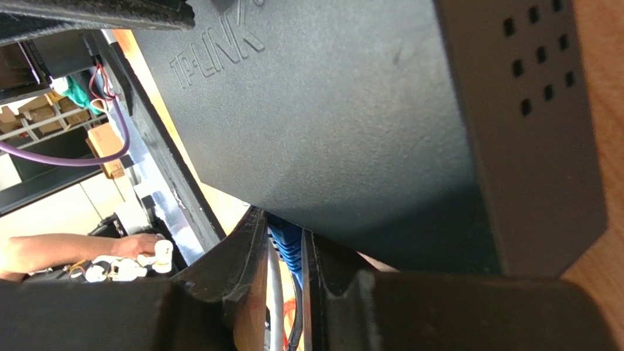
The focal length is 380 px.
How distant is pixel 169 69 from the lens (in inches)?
5.21

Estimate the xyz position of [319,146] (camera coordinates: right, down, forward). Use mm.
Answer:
(1, -6, 72)

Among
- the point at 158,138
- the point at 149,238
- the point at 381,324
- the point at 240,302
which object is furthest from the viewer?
the point at 149,238

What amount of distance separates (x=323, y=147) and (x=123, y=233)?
1.116 meters

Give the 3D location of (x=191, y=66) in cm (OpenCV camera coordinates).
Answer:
(-3.7, -3.3, 11.2)

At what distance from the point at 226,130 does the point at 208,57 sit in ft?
0.076

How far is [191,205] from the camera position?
0.414 meters

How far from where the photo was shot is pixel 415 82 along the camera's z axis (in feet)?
0.149

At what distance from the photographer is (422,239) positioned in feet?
0.203

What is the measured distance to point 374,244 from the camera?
0.076m

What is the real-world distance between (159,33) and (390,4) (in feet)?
0.345

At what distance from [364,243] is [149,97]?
0.327 metres

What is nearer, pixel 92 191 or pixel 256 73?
pixel 256 73

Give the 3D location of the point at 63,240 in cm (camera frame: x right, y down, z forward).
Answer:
(-60.5, 15.8, 87.7)

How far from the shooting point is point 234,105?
9.7cm

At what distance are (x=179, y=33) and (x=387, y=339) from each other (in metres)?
0.102

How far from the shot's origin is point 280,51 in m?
0.067

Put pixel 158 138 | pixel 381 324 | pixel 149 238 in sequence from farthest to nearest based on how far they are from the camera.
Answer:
1. pixel 149 238
2. pixel 158 138
3. pixel 381 324

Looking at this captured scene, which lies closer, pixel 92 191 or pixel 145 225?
pixel 145 225

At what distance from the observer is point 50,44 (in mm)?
392

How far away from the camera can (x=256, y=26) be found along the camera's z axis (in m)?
0.069

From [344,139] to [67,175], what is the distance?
4657mm
